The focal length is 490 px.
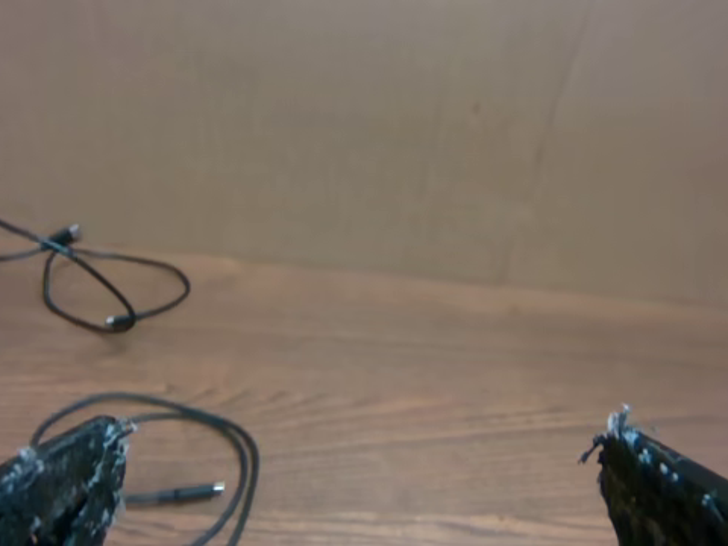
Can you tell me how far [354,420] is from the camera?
0.412m

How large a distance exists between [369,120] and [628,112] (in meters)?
0.329

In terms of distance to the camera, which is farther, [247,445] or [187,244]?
[187,244]

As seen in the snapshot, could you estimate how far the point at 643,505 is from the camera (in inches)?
3.20

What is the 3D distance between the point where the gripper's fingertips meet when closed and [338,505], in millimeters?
274

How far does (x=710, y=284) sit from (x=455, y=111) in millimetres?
489

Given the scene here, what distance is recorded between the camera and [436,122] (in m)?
0.597

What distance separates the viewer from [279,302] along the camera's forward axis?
560mm

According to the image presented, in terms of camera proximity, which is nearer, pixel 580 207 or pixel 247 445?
pixel 247 445

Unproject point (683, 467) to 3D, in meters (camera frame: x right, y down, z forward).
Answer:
(0.049, 0.030, 0.074)

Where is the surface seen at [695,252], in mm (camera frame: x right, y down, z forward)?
(485, -30, 709)

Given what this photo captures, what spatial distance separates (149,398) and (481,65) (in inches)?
19.53

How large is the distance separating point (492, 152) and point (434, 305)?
8.14 inches

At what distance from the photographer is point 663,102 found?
61.2 centimetres

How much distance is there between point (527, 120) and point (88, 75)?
50.9 centimetres

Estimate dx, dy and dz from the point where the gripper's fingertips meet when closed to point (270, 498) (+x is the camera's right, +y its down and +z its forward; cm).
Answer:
(-6.4, 11.9, 23.9)

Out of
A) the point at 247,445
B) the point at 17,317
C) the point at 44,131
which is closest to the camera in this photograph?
the point at 247,445

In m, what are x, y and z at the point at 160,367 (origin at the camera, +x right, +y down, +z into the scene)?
(-0.179, 0.083, 0.434)

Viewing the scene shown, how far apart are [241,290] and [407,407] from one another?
0.245 metres

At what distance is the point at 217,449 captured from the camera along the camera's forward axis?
14.34 inches

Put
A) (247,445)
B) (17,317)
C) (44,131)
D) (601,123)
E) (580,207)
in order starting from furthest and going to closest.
(580,207) > (601,123) > (44,131) > (17,317) > (247,445)

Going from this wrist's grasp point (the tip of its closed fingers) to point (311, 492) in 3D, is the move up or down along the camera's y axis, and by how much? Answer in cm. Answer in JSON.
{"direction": "down", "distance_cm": 12.0}

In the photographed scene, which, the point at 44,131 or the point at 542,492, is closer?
the point at 542,492

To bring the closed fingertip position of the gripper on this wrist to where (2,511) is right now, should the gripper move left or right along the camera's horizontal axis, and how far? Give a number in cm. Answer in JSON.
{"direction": "left", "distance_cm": 4.8}

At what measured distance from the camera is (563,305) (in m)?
0.660

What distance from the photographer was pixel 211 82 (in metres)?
0.554

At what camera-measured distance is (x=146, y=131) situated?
57.0 centimetres
